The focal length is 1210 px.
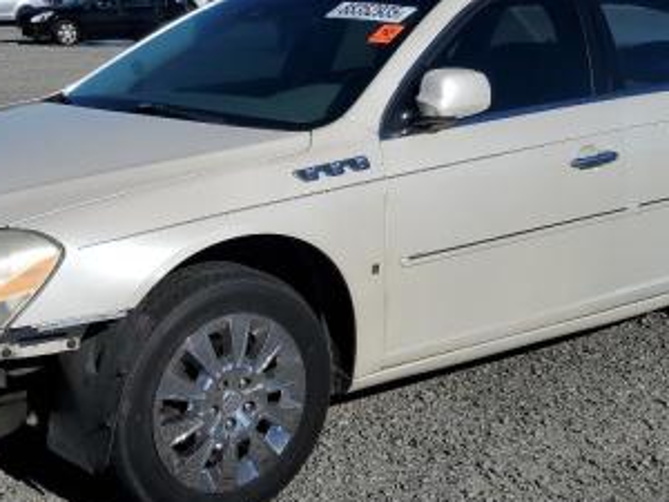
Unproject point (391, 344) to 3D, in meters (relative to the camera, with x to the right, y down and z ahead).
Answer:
(0.19, 0.31, 4.01)

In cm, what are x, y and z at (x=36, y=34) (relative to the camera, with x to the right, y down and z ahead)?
(-730, -531, 2937)

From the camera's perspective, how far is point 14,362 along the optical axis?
319 cm

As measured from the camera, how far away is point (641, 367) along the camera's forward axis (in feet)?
16.5

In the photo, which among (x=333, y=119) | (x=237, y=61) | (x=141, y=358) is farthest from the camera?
(x=237, y=61)

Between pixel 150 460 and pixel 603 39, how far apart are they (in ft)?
8.36

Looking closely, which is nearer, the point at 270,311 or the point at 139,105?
the point at 270,311

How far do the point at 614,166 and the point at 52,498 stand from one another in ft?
7.79

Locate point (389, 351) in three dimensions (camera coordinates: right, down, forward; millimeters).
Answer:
(178, 330, 4018)

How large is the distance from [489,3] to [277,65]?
0.81 m

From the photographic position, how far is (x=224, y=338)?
11.5 ft

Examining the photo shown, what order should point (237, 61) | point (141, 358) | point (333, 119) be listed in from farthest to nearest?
point (237, 61) → point (333, 119) → point (141, 358)

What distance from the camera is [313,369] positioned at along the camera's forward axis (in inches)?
146

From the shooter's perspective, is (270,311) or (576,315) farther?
(576,315)

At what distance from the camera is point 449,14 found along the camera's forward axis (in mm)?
4313

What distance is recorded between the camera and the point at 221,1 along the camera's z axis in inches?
207

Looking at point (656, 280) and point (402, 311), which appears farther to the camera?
point (656, 280)

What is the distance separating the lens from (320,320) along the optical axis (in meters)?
3.87

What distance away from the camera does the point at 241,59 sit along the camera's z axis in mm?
4637

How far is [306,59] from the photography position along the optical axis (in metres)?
4.41

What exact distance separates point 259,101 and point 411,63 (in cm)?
54

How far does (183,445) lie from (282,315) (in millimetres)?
478

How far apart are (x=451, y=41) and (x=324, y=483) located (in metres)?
1.59
